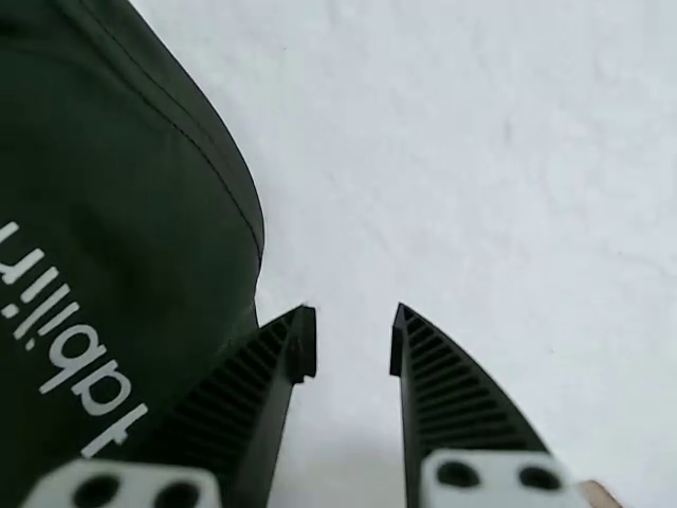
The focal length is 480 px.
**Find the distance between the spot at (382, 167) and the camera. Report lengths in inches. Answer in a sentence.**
The z-distance from the camera to the spot at (382, 167) is 6.6 in.

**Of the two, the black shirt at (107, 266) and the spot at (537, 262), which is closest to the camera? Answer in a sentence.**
Looking at the black shirt at (107, 266) and the spot at (537, 262), the camera sits closer to the black shirt at (107, 266).

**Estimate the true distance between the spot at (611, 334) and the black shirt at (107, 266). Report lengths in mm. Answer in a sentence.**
The actual distance between the spot at (611, 334) and the black shirt at (107, 266) is close to 180 mm.

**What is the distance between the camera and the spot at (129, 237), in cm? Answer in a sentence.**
From where the picture was taken, the spot at (129, 237) is about 13.6 cm away.

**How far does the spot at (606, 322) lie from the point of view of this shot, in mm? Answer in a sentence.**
Measured from the camera, the spot at (606, 322) is 184 mm away.

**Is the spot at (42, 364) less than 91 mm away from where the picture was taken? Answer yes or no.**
No.

